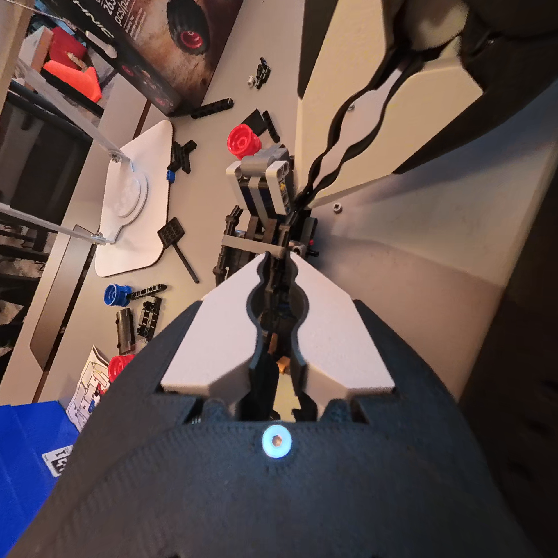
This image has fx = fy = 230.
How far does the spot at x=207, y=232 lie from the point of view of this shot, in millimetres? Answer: 272 millimeters
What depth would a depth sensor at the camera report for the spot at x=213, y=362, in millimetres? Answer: 70 millimeters
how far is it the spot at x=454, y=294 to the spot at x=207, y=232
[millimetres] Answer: 240 millimeters
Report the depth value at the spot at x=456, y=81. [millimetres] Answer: 86 millimeters
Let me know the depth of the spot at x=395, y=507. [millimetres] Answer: 41 millimeters
